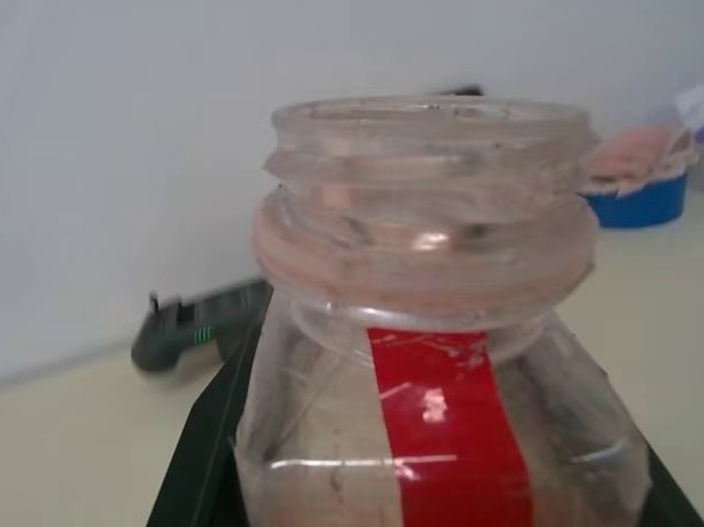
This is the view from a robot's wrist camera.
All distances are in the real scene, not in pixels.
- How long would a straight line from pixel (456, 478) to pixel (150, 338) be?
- They're about 41.8 cm apart.
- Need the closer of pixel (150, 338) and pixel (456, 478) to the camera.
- Pixel (456, 478) sits closer.
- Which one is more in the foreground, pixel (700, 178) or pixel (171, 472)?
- The nearer one is pixel (171, 472).
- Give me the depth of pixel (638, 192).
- I'd estimate 49.4 cm.
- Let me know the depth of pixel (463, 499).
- The depth is 6.5 cm.
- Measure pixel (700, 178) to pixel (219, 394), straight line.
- 69.8 cm
